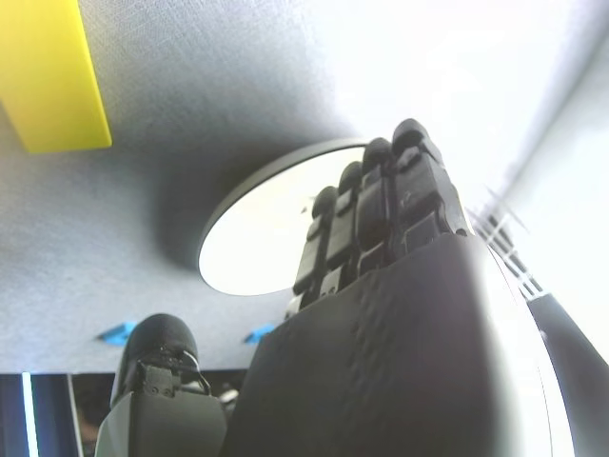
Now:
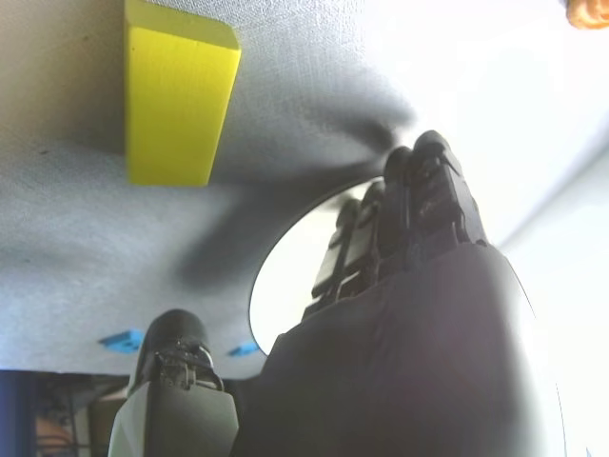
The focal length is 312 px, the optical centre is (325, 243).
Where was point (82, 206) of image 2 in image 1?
[8, 190]
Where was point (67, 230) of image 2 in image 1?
[6, 219]
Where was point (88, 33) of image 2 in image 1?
out of view
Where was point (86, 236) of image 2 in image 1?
[28, 223]
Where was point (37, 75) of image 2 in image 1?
out of view
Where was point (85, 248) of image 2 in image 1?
[33, 237]
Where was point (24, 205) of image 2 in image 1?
out of view
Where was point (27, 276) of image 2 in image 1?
out of view
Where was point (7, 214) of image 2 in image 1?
out of view
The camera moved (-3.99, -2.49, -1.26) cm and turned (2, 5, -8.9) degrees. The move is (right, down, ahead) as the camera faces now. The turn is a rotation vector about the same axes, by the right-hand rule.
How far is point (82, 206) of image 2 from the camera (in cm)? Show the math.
In image 1: (8, 190)
Lens distortion: too large to triangulate
Depth by eye ≈ 13.5 cm
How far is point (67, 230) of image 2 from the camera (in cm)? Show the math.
In image 1: (6, 219)
Lens distortion: too large to triangulate
Depth by eye ≈ 14.4 cm
